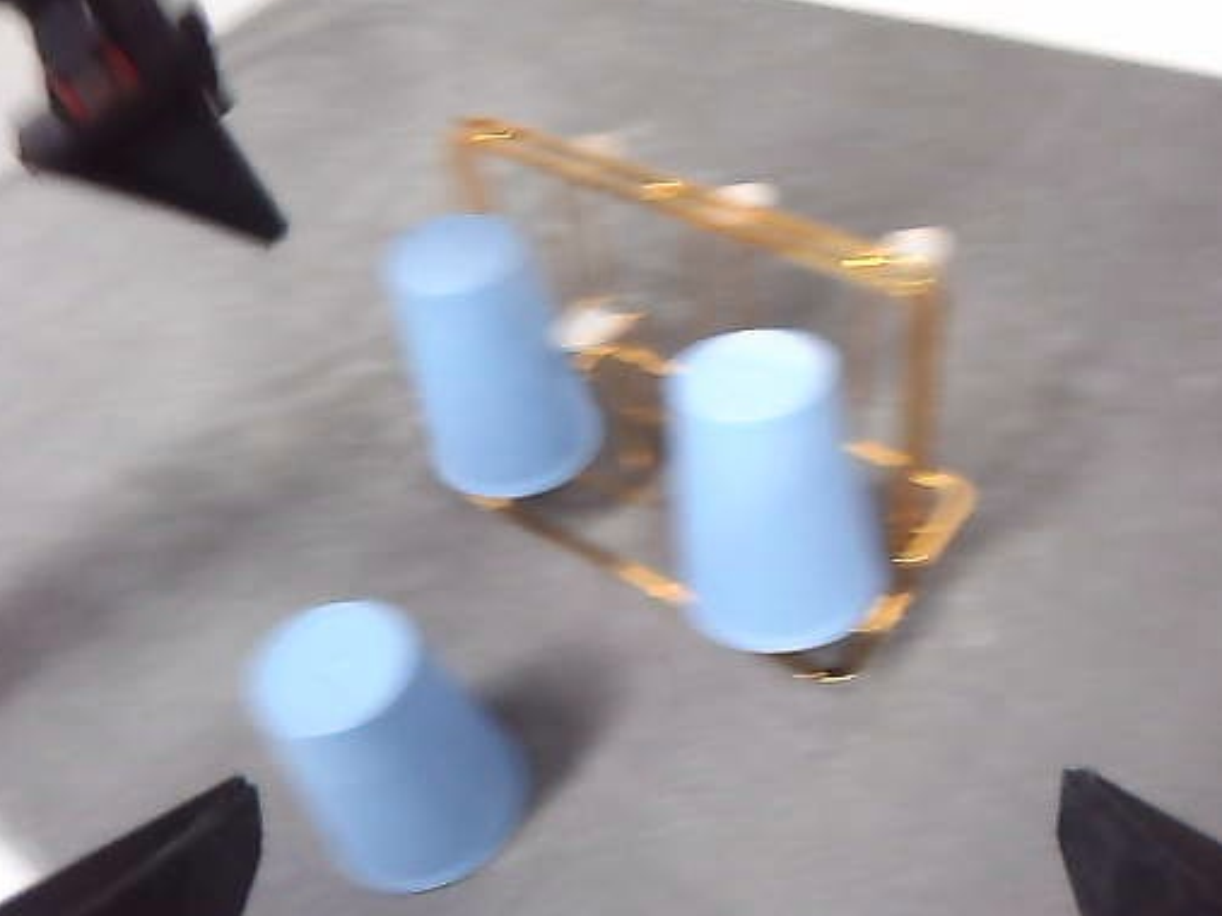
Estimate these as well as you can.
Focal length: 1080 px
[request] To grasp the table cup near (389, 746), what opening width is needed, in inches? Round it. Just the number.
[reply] 3
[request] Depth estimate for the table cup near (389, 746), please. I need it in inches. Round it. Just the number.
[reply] 15
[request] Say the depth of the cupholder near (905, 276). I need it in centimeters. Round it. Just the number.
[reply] 37
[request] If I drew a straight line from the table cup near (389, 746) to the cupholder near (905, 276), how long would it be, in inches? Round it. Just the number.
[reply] 10
